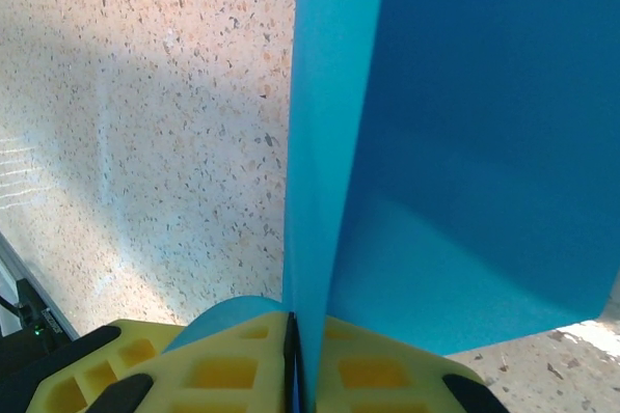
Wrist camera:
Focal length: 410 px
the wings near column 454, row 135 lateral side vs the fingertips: Right.
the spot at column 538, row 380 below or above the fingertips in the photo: Below.
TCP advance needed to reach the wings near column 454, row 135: 2.3cm.
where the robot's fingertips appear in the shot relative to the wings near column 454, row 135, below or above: Below.
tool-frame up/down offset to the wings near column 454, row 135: Up by 3.9cm.
